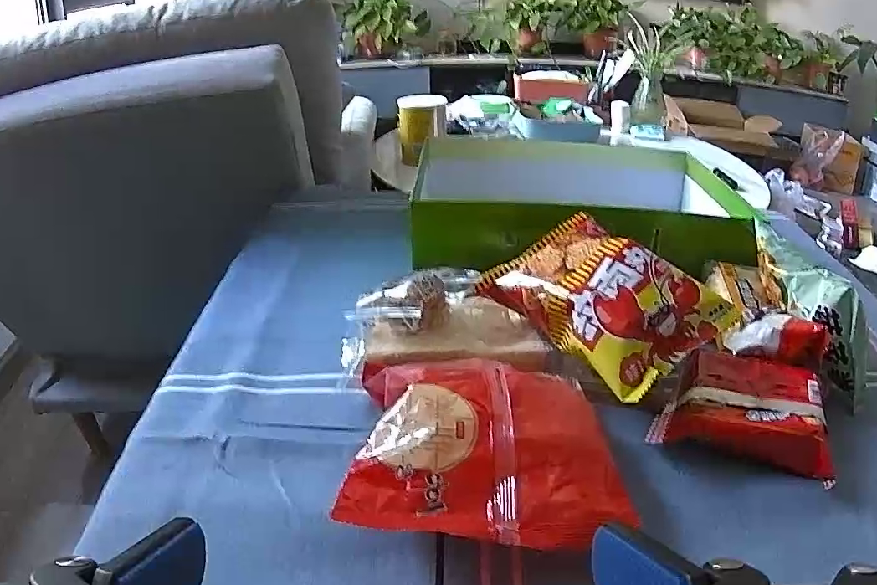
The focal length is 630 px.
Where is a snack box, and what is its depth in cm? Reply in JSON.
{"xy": [522, 176], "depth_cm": 60.3}
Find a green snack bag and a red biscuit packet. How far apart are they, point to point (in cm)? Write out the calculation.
Green snack bag: at (797, 285), depth ≈ 33.5 cm
Red biscuit packet: at (480, 448), depth ≈ 27.5 cm
Offset across the image ≈ 23.4 cm
Depth offset = 33.5 − 27.5 = 6.0 cm
Straight-line distance = √(offset across the image² + depth offset²) = √(23.4² + 6.0²) = 24.2 cm
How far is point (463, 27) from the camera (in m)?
2.284
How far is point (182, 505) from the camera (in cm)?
30.5
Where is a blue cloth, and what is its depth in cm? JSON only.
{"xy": [243, 444], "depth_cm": 33.7}
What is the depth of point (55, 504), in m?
1.017
